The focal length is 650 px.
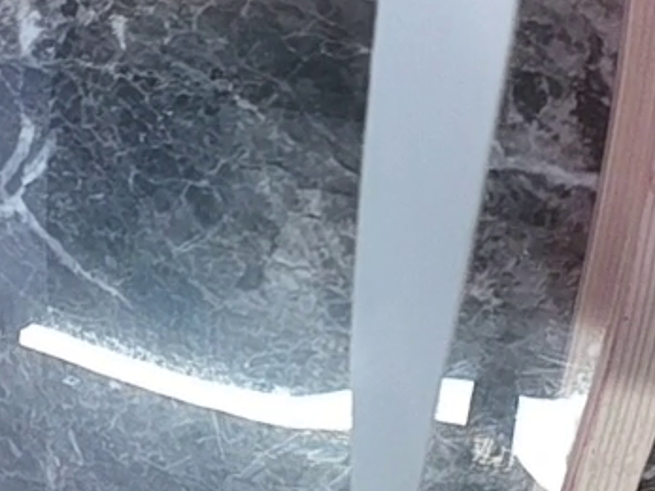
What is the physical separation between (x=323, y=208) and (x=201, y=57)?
0.146ft

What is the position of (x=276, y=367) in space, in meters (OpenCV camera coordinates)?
(-0.013, 0.030, 0.157)

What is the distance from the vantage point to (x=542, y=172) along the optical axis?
0.415ft

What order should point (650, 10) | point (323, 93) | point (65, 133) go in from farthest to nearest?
point (65, 133) > point (323, 93) > point (650, 10)

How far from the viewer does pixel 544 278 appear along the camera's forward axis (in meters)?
0.13

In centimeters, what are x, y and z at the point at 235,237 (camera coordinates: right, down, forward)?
(-2.2, -0.2, 15.0)

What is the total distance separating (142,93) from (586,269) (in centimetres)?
10.9

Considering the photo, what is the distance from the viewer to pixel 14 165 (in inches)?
6.51

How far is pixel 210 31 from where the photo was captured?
13.9 cm

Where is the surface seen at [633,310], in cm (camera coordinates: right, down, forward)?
(5.6, 1.3, 11.0)

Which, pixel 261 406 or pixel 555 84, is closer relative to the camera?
pixel 555 84

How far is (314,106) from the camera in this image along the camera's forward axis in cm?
13.7

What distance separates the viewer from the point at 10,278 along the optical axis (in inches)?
6.93

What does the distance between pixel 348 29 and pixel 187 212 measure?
0.06 metres

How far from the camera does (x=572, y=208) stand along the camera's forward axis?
12.7cm

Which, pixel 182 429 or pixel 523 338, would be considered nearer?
pixel 523 338

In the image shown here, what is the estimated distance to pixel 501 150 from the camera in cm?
12.8

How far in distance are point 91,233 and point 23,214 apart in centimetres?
2.5

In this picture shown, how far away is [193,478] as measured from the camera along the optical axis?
17.5 cm

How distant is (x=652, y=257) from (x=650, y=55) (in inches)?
1.51

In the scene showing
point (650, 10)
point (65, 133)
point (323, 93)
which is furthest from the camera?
point (65, 133)

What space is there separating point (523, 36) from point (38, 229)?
0.13m
